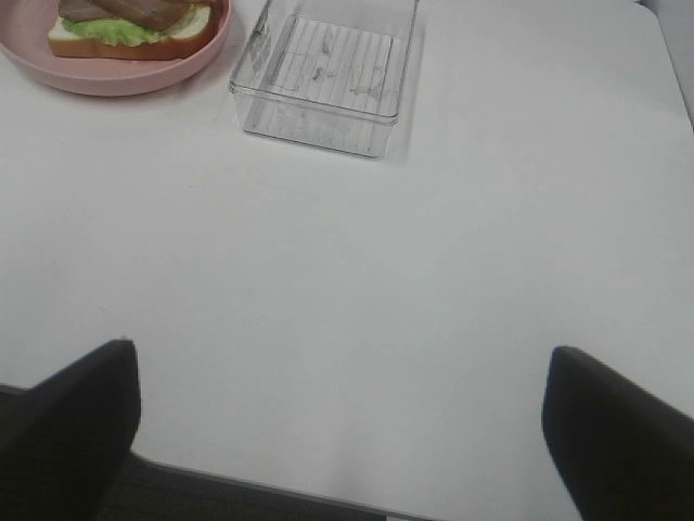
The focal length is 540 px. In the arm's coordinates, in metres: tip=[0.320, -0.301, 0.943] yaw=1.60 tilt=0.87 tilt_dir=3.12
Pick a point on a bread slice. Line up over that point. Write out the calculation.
Bread slice: pixel (189, 38)
Going straight down, the gripper lands at: (315, 478)
Error right in the image: about -0.116 m
Error up in the image: about 0.351 m
Image right, in the arm's axes = (cos(yaw), sin(yaw)) = (cos(1.60), sin(1.60)) = (-0.029, 1.000)
Image up, in the arm's axes = (-sin(yaw), cos(yaw)) = (-1.000, -0.029)
Move = error right * image right + error up * image up = -0.116 * (-0.029, 1.000) + 0.351 * (-1.000, -0.029) = (-0.348, -0.126) m
New position = tip + move = (0.320, -0.301) + (-0.348, -0.126) = (-0.028, -0.427) m
Length of the move = sqrt((-0.348)^2 + (-0.126)^2) = 0.370 m
Lined up before the move (within 0.02 m)? 0.370 >= 0.02, so no
